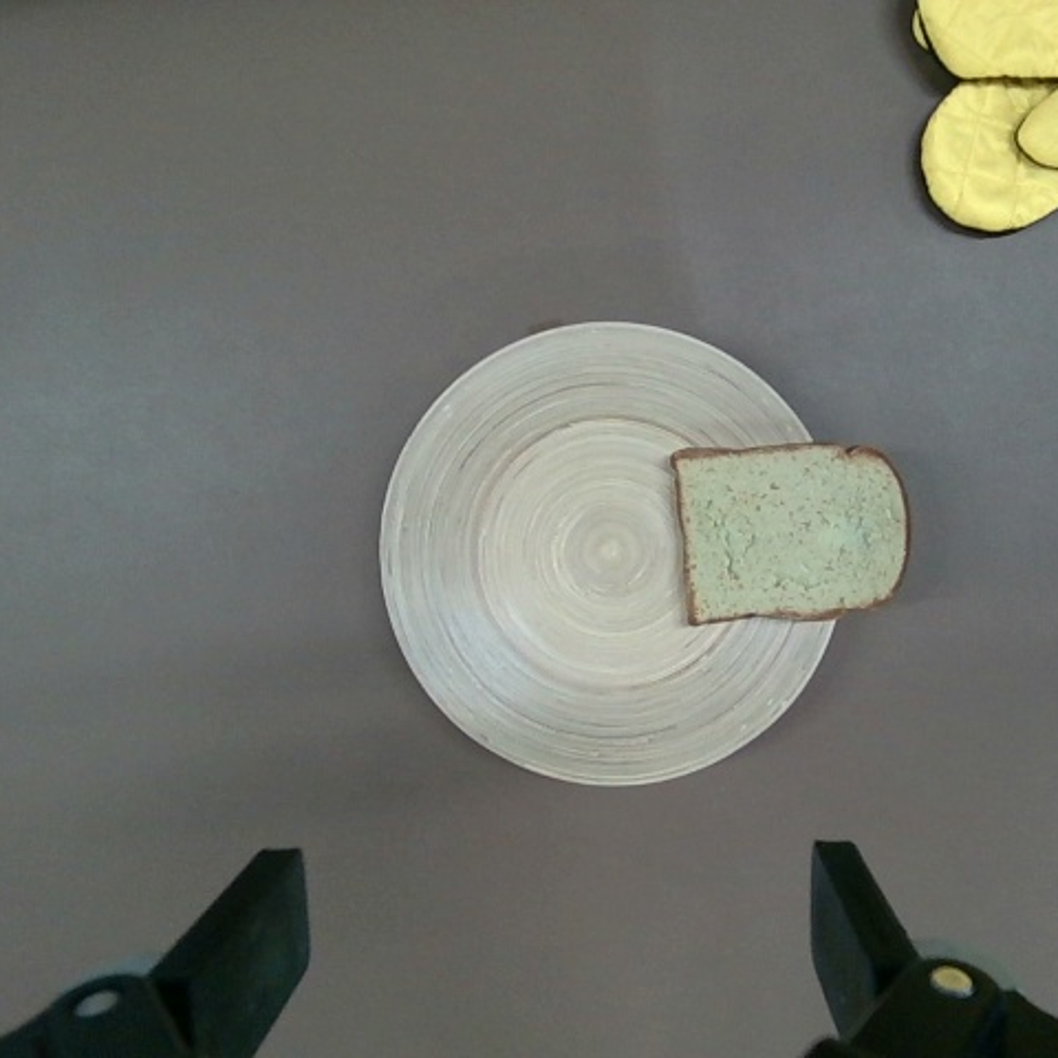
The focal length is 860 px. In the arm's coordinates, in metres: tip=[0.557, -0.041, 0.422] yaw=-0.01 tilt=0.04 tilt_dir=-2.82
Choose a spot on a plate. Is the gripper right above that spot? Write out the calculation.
Plate: at (530, 527)
Spot straight below the gripper: (629, 566)
Offset right in the picture: about -0.066 m
Offset up in the picture: about 0.028 m
Picture right, in the arm's axes = (cos(yaw), sin(yaw)) = (cos(-0.01), sin(-0.01)) = (1.000, -0.010)
Picture up, in the arm's axes = (-sin(yaw), cos(yaw)) = (0.010, 1.000)
Move = offset right * picture right + offset up * picture up = -0.066 * (1.000, -0.010) + 0.028 * (0.010, 1.000) = (-0.066, 0.029) m
Goal = tip + move = (0.557, -0.041) + (-0.066, 0.029) = (0.491, -0.012) m
Length of the move = sqrt((-0.066)^2 + 0.029^2) = 0.072 m
Lined up (within 0.02 m)? 0.072 >= 0.02, so no
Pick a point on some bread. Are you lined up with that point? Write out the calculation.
Bread: at (794, 530)
Spot straight below the gripper: (629, 566)
Offset right in the picture: about 0.105 m
Offset up in the picture: about 0.029 m
Picture right, in the arm's axes = (cos(yaw), sin(yaw)) = (cos(-0.01), sin(-0.01)) = (1.000, -0.010)
Picture up, in the arm's axes = (-sin(yaw), cos(yaw)) = (0.010, 1.000)
Move = offset right * picture right + offset up * picture up = 0.105 * (1.000, -0.010) + 0.029 * (0.010, 1.000) = (0.105, 0.028) m
Goal = tip + move = (0.557, -0.041) + (0.105, 0.028) = (0.662, -0.013) m
Length of the move = sqrt(0.105^2 + 0.028^2) = 0.109 m
Lined up (within 0.02 m)? 0.109 >= 0.02, so no
